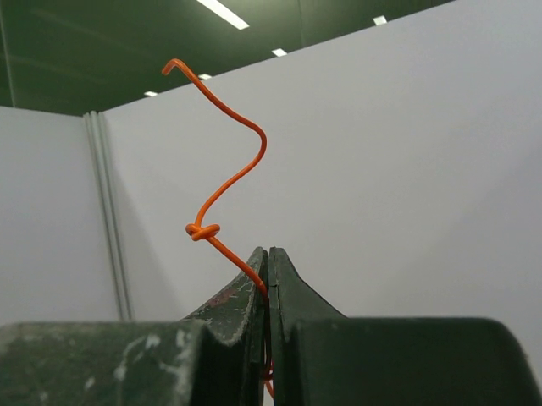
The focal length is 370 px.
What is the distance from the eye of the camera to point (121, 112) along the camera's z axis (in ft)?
3.224

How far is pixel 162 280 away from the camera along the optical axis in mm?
954

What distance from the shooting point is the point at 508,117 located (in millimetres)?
580

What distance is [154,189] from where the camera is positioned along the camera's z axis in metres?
0.943

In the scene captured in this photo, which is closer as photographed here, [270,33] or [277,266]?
[277,266]

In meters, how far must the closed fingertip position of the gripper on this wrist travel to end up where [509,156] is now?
0.589

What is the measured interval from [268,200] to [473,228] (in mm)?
399

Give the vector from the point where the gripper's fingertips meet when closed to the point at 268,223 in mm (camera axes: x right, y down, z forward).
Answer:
(-6, 24, 651)

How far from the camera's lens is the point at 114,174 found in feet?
3.300

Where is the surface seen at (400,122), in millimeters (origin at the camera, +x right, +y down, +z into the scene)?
(236, -147, 659)

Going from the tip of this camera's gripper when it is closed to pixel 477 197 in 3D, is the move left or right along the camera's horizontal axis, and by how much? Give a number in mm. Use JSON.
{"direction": "right", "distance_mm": 349}

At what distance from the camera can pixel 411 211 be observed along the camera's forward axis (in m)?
0.660

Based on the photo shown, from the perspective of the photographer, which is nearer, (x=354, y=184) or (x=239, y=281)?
(x=239, y=281)

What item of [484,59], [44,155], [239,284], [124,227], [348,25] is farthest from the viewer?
[124,227]

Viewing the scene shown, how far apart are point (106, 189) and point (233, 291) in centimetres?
100.4

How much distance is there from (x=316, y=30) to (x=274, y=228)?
0.463m

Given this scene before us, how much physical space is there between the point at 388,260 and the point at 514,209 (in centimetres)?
22.6

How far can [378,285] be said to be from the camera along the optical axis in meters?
0.696

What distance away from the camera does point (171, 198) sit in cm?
92.0

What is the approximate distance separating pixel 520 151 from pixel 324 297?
438mm

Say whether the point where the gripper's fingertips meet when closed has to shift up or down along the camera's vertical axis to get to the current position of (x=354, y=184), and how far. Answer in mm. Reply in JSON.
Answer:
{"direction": "up", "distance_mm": 57}

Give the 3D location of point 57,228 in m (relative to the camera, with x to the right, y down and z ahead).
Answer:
(-0.513, 0.062, 0.885)

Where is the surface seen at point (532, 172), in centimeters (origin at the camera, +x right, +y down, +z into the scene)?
(41.7, -4.8, 56.8)

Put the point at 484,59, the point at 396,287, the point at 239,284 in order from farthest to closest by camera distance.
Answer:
1. the point at 396,287
2. the point at 484,59
3. the point at 239,284

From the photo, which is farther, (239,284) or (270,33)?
(270,33)

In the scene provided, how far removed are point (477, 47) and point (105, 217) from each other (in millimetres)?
935

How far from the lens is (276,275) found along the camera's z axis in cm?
11.3
